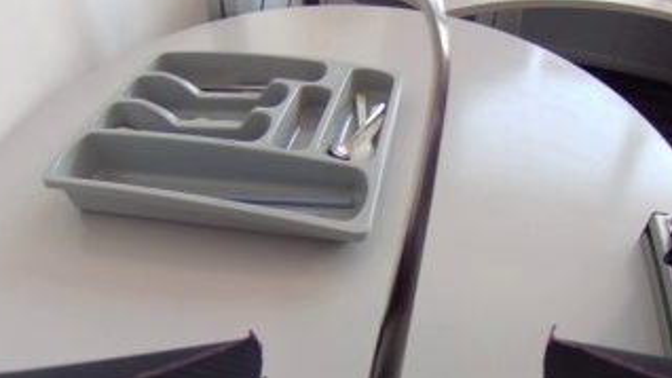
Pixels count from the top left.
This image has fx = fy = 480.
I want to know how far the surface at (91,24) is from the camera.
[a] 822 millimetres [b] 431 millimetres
a
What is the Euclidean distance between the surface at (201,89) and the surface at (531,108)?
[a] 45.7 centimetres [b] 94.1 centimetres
a
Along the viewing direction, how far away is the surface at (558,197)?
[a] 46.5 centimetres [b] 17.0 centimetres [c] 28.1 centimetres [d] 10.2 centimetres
a
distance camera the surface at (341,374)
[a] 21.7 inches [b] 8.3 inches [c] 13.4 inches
c
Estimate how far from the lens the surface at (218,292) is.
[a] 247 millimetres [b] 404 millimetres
b
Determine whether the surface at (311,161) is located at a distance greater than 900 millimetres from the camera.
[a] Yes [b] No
b
